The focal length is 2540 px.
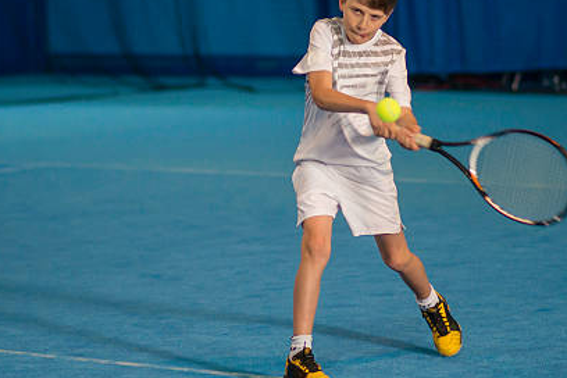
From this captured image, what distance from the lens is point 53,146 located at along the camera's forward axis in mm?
17095

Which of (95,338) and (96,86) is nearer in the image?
(95,338)

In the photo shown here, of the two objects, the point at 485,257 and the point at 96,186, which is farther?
the point at 96,186

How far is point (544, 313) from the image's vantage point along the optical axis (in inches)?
314

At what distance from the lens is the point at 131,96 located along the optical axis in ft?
82.1

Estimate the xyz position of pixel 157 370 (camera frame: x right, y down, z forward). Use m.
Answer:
(-0.34, 0.49, 6.89)

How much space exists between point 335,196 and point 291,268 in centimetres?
252

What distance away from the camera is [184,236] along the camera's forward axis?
34.9 feet

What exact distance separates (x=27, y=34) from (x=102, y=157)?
15022 mm

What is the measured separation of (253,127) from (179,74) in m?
10.2

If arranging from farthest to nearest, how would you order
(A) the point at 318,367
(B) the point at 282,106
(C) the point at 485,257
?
(B) the point at 282,106
(C) the point at 485,257
(A) the point at 318,367

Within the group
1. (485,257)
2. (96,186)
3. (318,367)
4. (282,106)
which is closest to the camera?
(318,367)

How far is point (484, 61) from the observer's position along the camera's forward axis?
82.7ft

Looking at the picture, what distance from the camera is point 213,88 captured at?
2656 cm

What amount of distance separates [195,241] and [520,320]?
2854 mm

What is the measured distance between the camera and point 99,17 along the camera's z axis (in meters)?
30.1

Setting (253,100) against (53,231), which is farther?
(253,100)

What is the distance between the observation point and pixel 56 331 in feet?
25.4

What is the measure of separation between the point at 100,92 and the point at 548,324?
18.2 metres

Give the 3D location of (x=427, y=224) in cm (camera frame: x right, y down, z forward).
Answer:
(63, 15, 1103)

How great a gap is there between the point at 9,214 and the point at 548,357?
17.1ft

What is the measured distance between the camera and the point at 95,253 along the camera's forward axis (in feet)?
32.9

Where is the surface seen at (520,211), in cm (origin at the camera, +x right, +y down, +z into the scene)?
(64, 6, 682)
